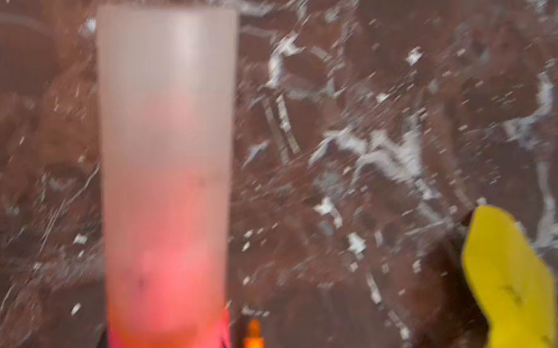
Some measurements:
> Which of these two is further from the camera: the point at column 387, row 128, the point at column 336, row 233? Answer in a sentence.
Comparing the point at column 336, row 233 and the point at column 387, row 128, the more distant object is the point at column 387, row 128.
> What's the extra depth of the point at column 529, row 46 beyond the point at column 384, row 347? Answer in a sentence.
The additional distance from the camera to the point at column 529, row 46, beyond the point at column 384, row 347, is 16 centimeters.
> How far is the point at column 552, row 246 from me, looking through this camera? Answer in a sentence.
From the look of it, the point at column 552, row 246 is 35 centimeters from the camera.
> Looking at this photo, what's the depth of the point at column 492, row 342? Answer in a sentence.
The camera's distance to the point at column 492, row 342 comes out to 26 centimeters.
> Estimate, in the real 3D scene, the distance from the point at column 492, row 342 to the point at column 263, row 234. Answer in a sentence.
The distance separating the point at column 492, row 342 and the point at column 263, row 234 is roughly 12 centimeters.
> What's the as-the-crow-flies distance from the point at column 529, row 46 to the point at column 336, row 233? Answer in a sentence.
In the real scene, the point at column 529, row 46 and the point at column 336, row 233 are separated by 27 centimeters, point to point.
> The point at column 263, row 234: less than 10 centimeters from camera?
No.
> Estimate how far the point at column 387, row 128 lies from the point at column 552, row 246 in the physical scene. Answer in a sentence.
A string stretched from the point at column 552, row 246 to the point at column 387, row 128 would measure 14 centimeters.
